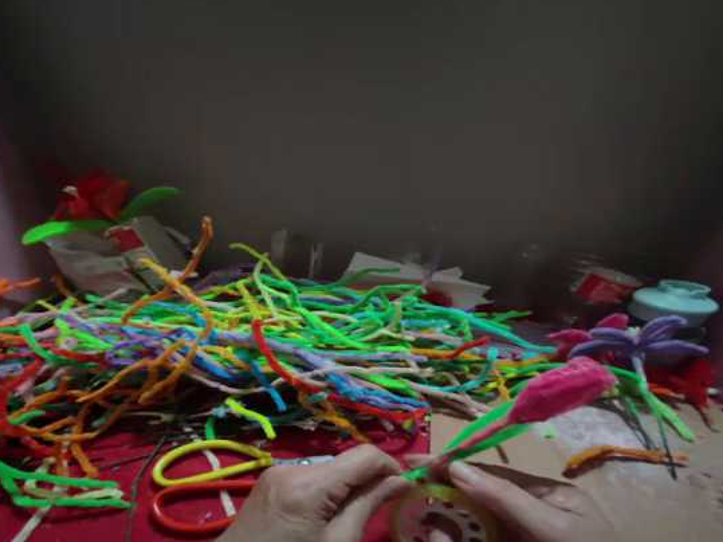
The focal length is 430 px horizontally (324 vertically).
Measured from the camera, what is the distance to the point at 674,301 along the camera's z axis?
0.417 meters

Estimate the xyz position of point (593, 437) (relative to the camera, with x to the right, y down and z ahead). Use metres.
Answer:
(0.188, 0.177, 0.324)

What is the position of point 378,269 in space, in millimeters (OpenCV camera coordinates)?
(18, 0, 502)

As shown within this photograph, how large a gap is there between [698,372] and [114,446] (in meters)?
0.527

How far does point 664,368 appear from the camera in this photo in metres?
0.407

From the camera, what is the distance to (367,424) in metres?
0.334

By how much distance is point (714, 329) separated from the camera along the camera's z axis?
421 mm

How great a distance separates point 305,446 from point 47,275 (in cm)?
44.2

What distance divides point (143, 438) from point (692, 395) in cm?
48.5

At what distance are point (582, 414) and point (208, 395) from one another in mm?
329

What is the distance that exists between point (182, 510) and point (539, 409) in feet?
0.786

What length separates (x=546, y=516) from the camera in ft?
0.532

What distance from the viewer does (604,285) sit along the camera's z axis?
0.454 m

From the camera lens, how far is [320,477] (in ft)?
0.566

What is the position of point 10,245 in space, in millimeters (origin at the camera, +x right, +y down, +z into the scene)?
(-395, -38, 479)

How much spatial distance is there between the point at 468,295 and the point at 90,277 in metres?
0.464

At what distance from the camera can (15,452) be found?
0.883 feet

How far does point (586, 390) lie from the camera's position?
0.192m
